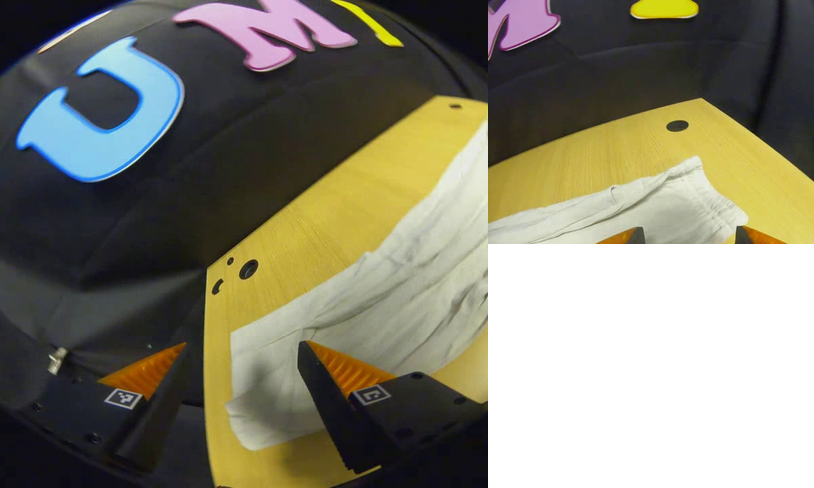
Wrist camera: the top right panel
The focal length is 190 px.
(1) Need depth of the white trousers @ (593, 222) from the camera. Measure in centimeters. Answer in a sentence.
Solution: The range from the camera to the white trousers @ (593, 222) is 21.2 centimeters.
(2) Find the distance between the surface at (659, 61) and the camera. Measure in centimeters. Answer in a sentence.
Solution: Relative to the camera, the surface at (659, 61) sits at a depth of 45.9 centimeters.
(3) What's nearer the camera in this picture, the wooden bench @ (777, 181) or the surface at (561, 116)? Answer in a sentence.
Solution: Comparing the wooden bench @ (777, 181) with the surface at (561, 116), the nearer to the camera is the wooden bench @ (777, 181).
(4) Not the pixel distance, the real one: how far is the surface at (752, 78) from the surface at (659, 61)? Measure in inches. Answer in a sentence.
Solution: The actual distance between the surface at (752, 78) and the surface at (659, 61) is close to 12.4 inches.
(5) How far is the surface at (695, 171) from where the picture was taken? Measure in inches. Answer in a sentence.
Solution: Seen from the camera, the surface at (695, 171) lies at a depth of 10.8 inches.
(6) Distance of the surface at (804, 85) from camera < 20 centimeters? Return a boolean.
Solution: false
